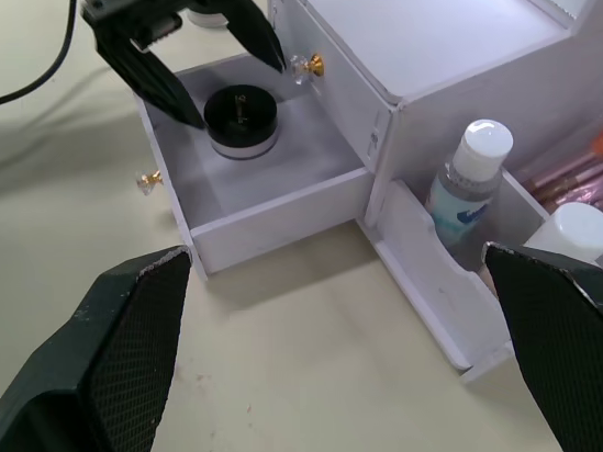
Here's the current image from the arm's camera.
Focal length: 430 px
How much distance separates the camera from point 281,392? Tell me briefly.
The range from the camera to point 281,392 is 9.8 in.
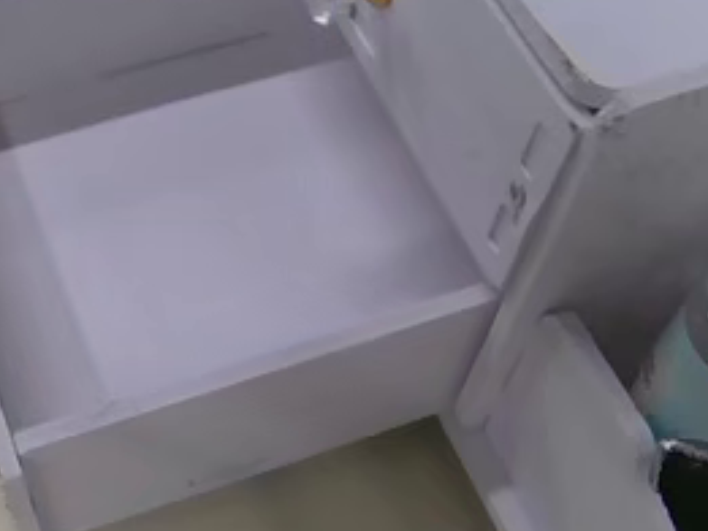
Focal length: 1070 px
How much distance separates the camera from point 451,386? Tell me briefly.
The range from the camera to point 451,386 is 10.5 in.
